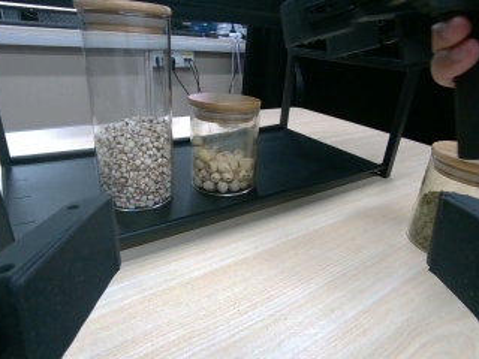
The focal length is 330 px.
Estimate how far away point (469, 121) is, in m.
0.22
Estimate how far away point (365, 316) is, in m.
0.20
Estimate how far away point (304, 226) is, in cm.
29.8
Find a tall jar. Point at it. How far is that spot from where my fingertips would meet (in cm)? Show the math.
Where the fingertips would meet: pixel (274, 201), depth: about 11.4 cm
Tall jar: pixel (124, 26), depth: about 22.8 cm
Ahead = object depth - fingertip depth = 22.8 - 11.4 = 11.4 cm
Right of the fingertips: about -9.6 cm
Down from the fingertips: about -11.6 cm
Total distance = sqrt(ahead^2 + right^2 + down^2) = sqrt(11.4^2 + (-9.6)^2 + (-11.6)^2) = 18.9 cm
